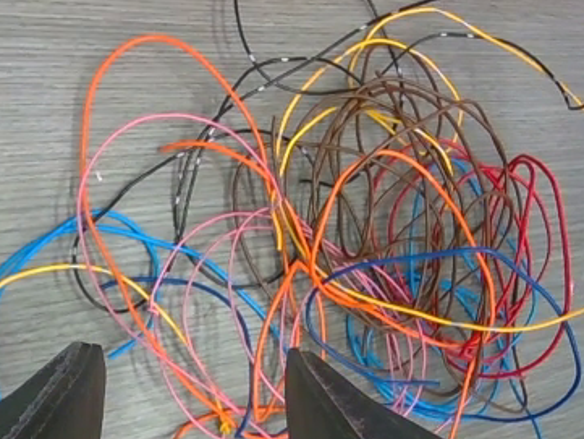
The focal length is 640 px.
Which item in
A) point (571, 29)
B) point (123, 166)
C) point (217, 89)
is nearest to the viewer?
point (123, 166)

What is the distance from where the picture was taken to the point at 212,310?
0.26 metres

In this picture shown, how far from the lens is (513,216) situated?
34.7 cm

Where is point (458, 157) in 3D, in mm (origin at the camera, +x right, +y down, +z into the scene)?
(85, -31, 346)

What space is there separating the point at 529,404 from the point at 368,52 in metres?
0.21

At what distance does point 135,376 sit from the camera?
24.2 centimetres

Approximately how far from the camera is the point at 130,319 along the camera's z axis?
0.799 ft

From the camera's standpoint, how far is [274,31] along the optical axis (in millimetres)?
294

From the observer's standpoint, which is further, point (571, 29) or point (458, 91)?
point (571, 29)

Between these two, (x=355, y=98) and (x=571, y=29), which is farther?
(x=571, y=29)

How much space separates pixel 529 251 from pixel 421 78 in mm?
116

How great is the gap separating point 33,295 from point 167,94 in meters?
0.10

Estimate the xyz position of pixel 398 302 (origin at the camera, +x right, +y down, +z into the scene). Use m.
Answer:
(0.050, 0.040, 0.309)

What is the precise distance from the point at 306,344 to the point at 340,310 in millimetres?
24

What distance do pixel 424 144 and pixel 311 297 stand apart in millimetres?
90

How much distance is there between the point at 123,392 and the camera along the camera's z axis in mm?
239

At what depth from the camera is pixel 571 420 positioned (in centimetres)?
38.3

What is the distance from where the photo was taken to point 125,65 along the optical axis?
0.834ft

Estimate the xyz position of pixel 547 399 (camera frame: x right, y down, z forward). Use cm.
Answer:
(14.5, 10.3, 37.3)

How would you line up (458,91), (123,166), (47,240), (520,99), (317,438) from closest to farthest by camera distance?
(317,438) → (47,240) → (123,166) → (458,91) → (520,99)

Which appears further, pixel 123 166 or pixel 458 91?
pixel 458 91

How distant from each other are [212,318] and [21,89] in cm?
11.7

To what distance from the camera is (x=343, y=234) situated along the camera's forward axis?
0.30 meters
